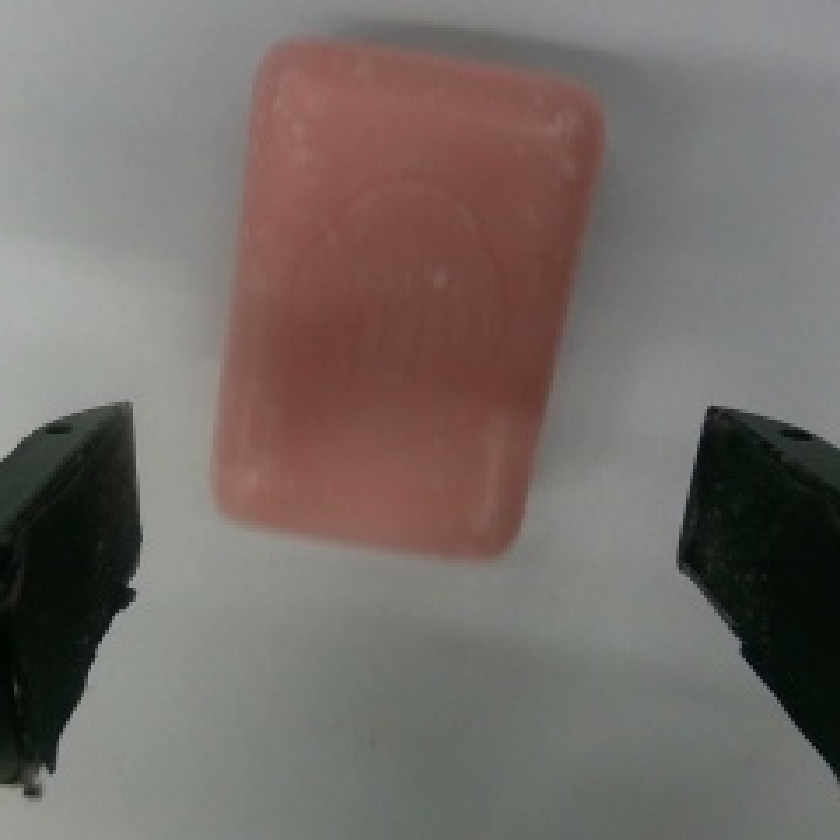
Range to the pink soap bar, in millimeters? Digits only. 108
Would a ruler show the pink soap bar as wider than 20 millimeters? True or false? True.
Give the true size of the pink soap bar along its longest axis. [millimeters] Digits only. 73
